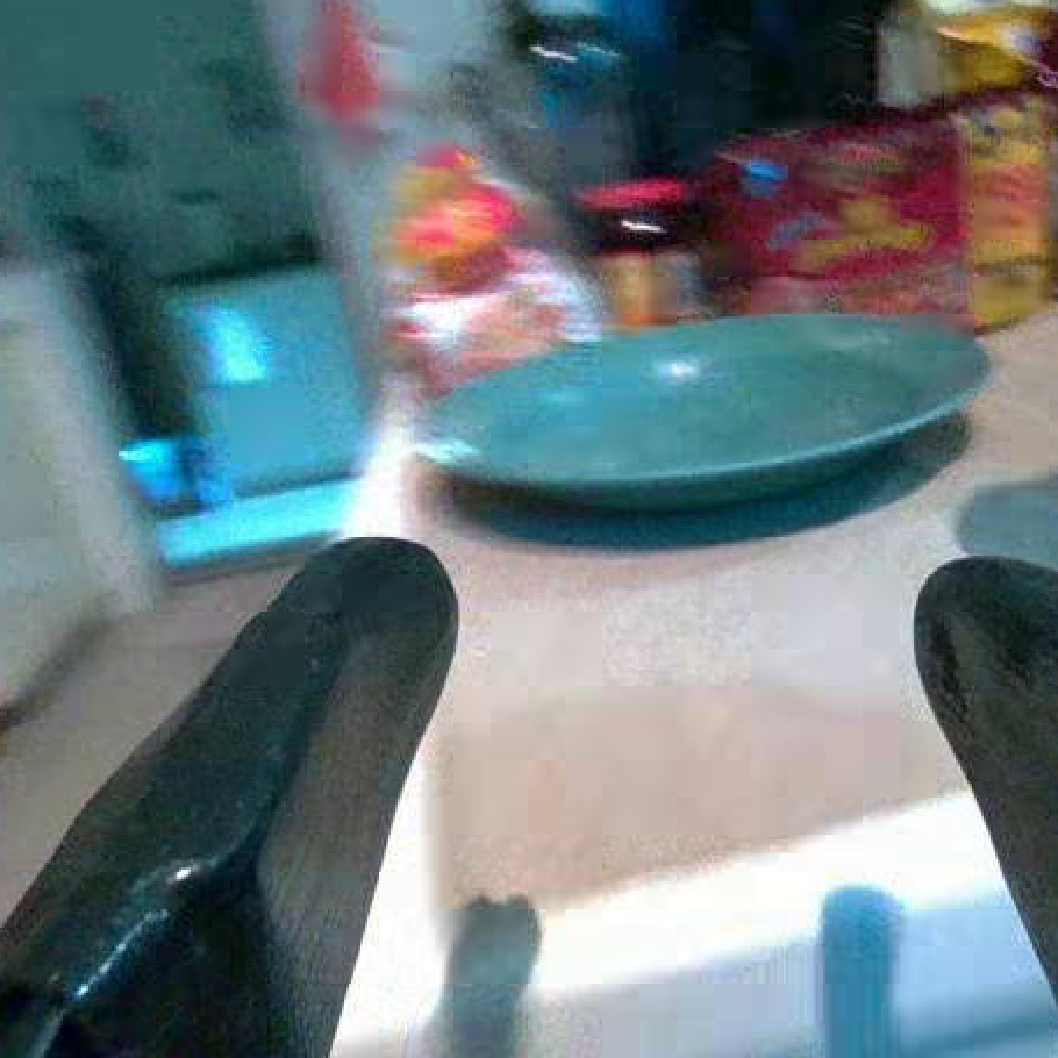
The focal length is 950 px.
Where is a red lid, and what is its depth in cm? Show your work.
Location: (652, 191)
Opposite edges: (580, 199), (688, 190)
Apparent size = sqrt((688 - 580)**2 + (199 - 190)**2) = 108 px
True size ~ 6.1 cm
Distance from the camera = focal length * true size / apparent size = 950 * 6.1 / 108 = 53.7 cm
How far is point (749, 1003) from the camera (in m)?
0.155
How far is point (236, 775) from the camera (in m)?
0.062
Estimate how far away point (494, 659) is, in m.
0.258
